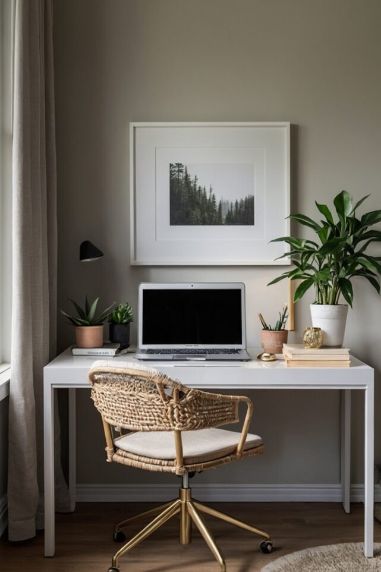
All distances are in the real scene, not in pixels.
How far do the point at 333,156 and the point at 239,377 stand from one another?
128cm

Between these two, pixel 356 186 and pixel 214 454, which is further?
pixel 356 186

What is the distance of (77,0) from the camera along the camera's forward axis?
3032 millimetres

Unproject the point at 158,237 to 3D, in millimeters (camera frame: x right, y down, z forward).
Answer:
(-159, -245, 3054)

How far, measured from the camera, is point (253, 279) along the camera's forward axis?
3069 millimetres

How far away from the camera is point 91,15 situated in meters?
3.03

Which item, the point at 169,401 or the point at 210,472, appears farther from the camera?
the point at 210,472

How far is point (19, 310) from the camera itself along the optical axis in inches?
98.0

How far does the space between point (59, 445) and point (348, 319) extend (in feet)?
5.11

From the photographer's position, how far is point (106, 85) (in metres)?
3.05

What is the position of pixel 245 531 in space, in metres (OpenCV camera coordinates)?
(0.25, 1.11, 2.74)

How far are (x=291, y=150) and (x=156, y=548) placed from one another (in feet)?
6.48

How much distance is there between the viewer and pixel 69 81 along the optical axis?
120 inches

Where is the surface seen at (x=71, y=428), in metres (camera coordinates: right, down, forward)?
(-0.59, 0.70, 2.97)

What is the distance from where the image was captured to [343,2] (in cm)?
302

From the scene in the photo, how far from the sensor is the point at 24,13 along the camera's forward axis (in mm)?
2540

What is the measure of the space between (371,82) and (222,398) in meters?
1.82

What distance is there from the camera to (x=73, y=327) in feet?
10.1

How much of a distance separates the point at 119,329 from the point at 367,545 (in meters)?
1.41

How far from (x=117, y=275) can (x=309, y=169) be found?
43.9 inches
